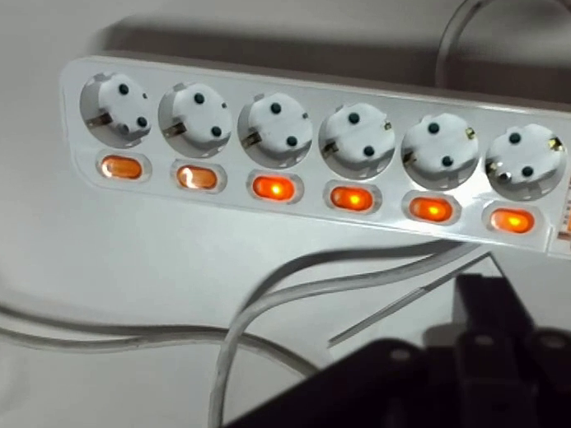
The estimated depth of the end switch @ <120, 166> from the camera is 0.346 m.
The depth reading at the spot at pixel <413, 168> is 0.312 m.
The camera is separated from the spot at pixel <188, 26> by 0.353 m.
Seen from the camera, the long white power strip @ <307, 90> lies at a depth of 0.302 m.
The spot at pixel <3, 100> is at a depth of 0.389 m.
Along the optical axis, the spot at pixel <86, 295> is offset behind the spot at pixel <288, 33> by 0.084 m.
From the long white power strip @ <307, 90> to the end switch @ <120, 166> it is 0.114 m.
